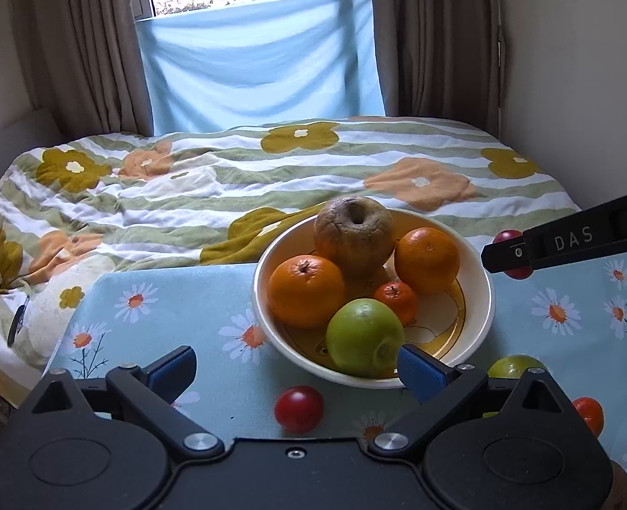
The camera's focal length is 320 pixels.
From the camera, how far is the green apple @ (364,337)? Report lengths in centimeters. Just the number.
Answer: 19.4
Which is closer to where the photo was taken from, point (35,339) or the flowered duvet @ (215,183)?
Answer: point (35,339)
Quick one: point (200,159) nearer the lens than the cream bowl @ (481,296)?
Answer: No.
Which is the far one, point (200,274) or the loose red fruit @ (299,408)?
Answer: point (200,274)
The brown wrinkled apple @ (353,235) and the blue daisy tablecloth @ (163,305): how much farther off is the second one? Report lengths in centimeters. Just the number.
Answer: 3.9
